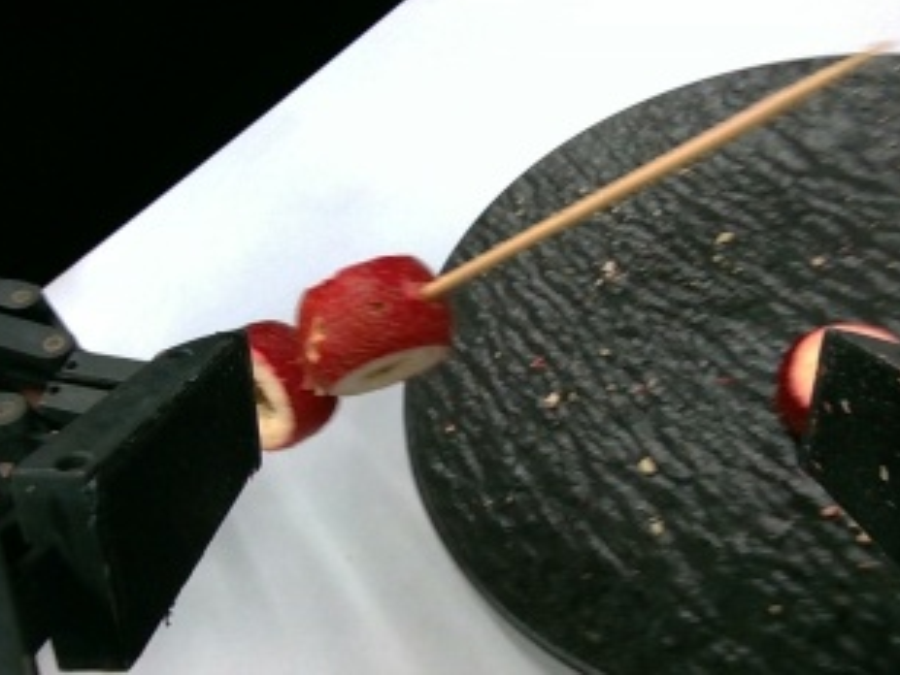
Query: Quick check: width of the fruit @ [374, 330]? Report lengths in centimeters.
Result: 3.0 centimetres, roughly.
